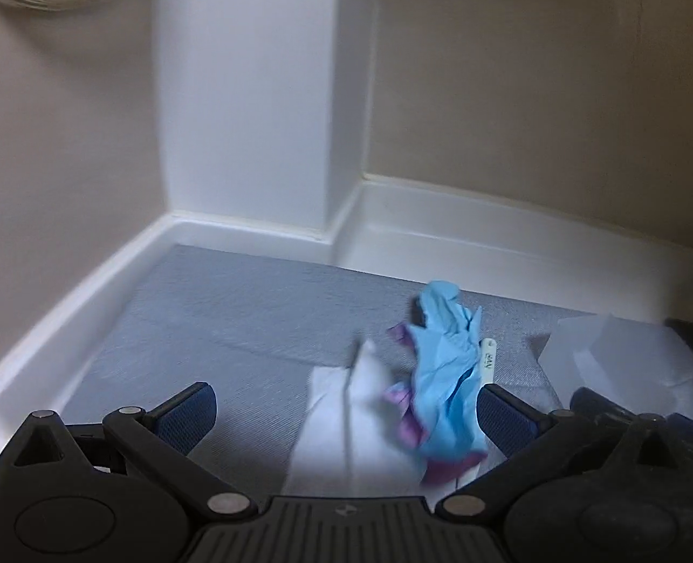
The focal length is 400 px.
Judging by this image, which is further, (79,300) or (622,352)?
(622,352)

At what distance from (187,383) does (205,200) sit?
160mm

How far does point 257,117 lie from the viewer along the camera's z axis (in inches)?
10.73

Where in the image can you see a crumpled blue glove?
(448, 366)

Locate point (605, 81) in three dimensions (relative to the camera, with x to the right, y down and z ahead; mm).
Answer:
(257, -203, 306)

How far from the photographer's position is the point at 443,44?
33.3cm

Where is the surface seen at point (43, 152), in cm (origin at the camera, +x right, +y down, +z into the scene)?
(-18.2, -7.9, 18.4)

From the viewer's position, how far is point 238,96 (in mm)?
265

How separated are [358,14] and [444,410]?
28.5 cm

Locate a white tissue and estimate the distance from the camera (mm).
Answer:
(352, 427), 216 mm

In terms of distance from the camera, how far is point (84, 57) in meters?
0.19

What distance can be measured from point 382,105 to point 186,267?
0.24 meters

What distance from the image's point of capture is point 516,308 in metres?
0.31

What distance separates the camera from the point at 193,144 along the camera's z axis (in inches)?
11.54

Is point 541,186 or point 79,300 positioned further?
point 541,186

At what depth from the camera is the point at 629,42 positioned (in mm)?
276

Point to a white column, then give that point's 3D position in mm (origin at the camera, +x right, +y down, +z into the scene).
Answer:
(256, 93), at (-64, -134, 262)

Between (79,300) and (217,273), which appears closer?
(79,300)

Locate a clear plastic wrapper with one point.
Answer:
[623, 361]

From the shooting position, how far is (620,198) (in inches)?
14.38

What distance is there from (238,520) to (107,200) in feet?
0.88

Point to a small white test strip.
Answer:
[486, 366]
